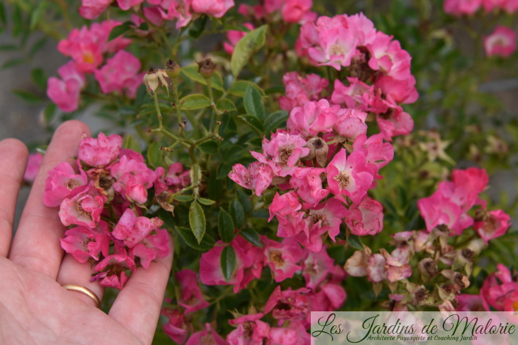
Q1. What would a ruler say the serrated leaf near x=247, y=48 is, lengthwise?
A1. About 3.1 cm

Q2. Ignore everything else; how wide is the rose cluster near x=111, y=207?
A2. About 6.3 cm

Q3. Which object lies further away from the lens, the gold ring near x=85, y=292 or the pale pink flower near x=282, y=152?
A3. The gold ring

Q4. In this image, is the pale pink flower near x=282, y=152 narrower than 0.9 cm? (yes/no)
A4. No

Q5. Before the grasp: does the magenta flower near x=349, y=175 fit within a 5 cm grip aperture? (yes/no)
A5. Yes

